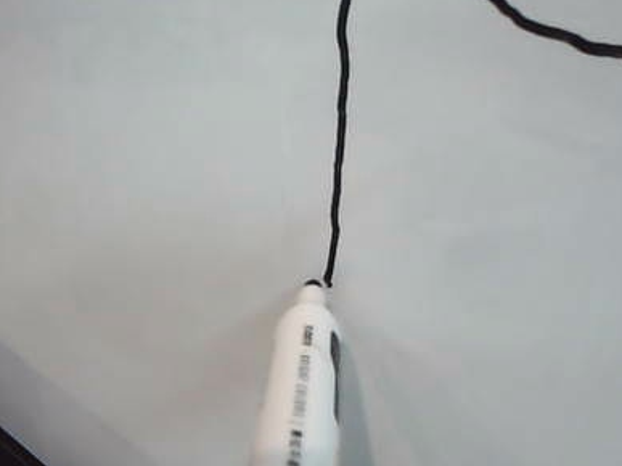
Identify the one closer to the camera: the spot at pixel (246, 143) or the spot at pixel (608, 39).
The spot at pixel (608, 39) is closest.
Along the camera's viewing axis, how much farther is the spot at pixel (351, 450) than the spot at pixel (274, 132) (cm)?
By about 2.7 cm.
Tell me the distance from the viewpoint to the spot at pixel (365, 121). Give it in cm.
About 15.8 cm.
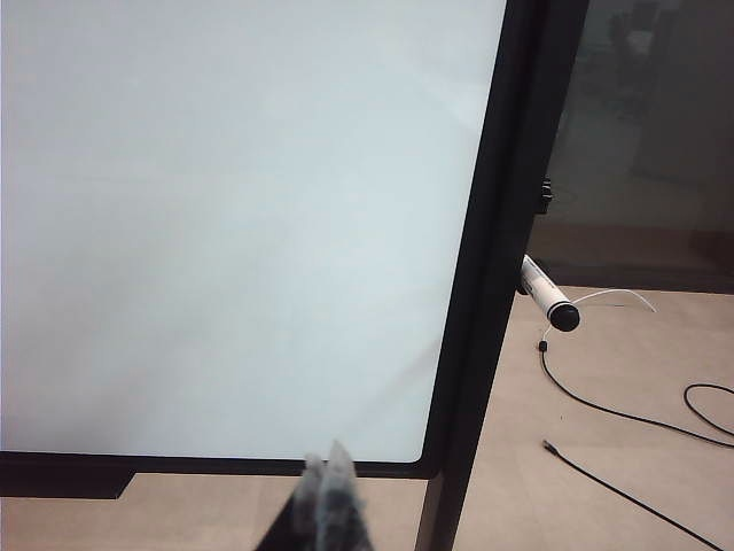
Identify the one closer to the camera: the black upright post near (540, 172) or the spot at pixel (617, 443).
The black upright post near (540, 172) is closest.
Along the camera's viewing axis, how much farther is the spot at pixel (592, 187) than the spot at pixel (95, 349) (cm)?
By about 172.8 cm.
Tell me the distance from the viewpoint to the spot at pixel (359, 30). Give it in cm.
About 26.2 cm.
